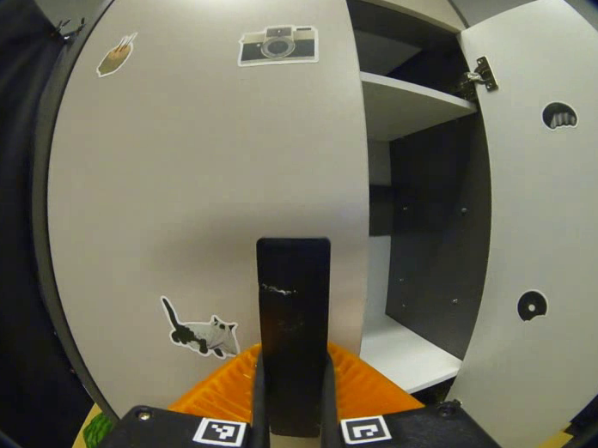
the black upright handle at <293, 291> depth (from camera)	10.7 centimeters
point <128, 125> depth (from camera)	15.2 centimeters
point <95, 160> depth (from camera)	16.6 centimeters
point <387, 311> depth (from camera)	57.1 centimeters
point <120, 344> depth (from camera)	16.3 centimeters
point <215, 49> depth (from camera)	14.4 centimeters
